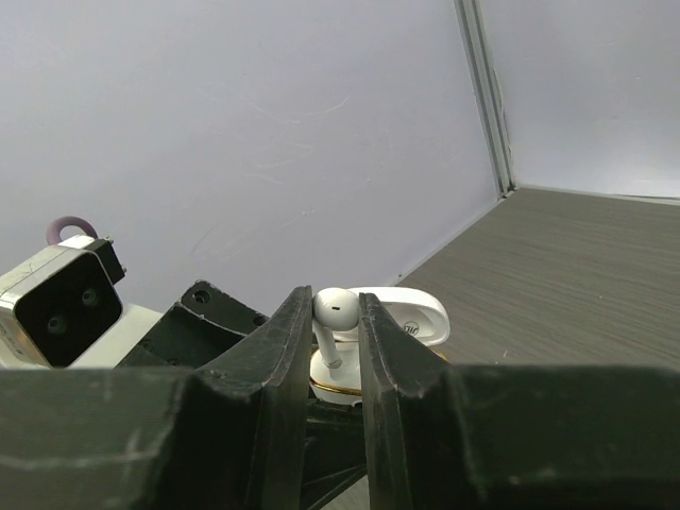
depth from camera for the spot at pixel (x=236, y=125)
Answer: ~58.9 cm
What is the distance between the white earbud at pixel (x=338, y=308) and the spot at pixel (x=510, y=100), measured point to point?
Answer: ~79.3 cm
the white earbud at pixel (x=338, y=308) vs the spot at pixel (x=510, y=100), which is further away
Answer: the spot at pixel (x=510, y=100)
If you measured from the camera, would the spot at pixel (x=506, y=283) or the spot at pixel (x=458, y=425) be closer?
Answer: the spot at pixel (x=458, y=425)
